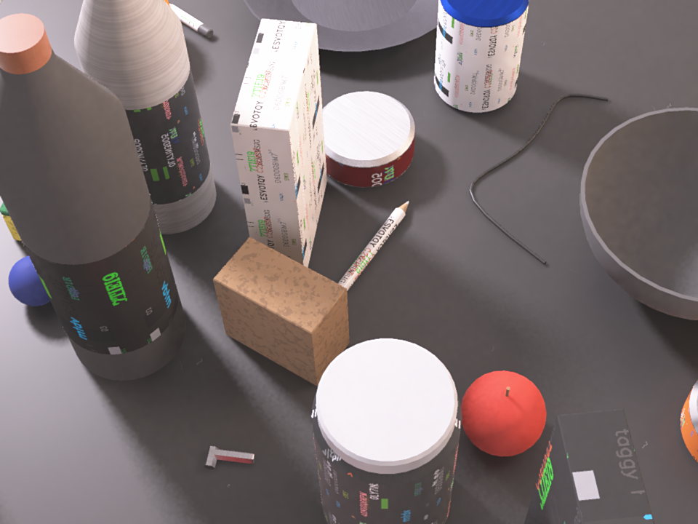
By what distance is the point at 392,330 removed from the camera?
0.82 m

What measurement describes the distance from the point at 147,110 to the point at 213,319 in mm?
173

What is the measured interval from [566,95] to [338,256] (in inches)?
10.41

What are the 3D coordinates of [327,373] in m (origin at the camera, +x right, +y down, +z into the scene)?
(-0.013, 0.066, 0.625)

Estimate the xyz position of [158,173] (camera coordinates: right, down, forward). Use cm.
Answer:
(-14.6, -6.8, 81.3)

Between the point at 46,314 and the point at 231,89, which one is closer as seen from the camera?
the point at 46,314

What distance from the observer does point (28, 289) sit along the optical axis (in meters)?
0.81

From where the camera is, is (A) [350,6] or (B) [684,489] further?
(A) [350,6]

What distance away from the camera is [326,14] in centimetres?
101.5

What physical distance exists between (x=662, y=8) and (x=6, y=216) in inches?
24.84

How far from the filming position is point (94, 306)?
28.10 inches

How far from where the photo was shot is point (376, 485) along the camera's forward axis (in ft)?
1.99

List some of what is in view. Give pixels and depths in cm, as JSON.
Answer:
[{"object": "can", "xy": [479, 52], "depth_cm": 87.8}]

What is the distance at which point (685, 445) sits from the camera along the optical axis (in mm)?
759

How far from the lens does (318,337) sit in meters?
0.74

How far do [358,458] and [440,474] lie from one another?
0.194 ft

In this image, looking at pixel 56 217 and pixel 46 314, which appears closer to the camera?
pixel 56 217

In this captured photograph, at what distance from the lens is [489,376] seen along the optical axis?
0.74 meters
